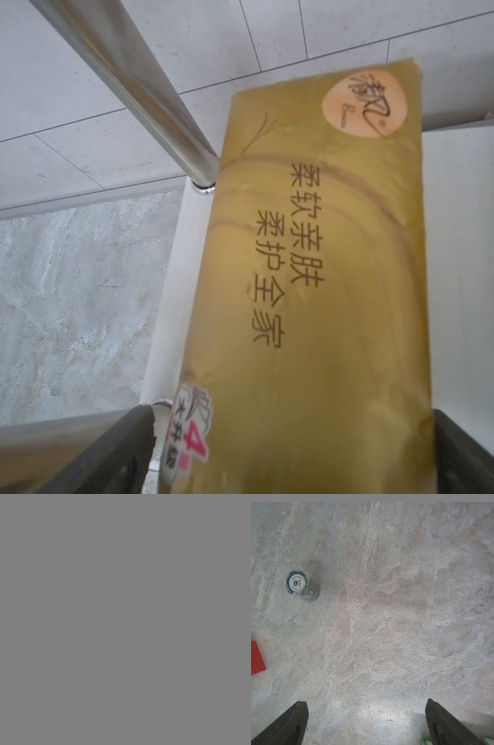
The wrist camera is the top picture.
**Question:** Estimate the left/right move needed to align the gripper with the shiny shelf post @ (140, 85).
**Answer:** Approximately 75 mm left.

**Question:** How much distance separates the camera from the shiny shelf post @ (140, 85)?
**Answer:** 142 mm.

